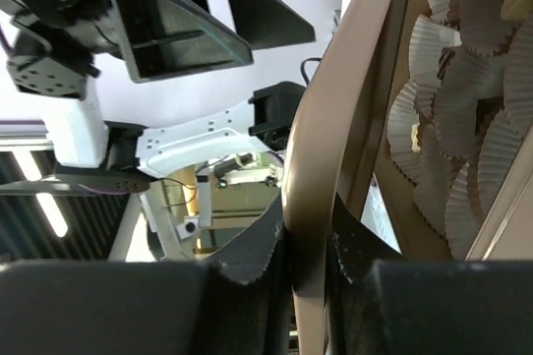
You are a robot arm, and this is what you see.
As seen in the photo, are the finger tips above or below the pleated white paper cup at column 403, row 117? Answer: The finger tips appear below the pleated white paper cup at column 403, row 117 in the photo.
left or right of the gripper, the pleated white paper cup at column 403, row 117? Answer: Right, as far as I can tell.
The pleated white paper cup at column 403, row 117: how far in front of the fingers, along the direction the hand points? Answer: I'd say 15.1 cm.
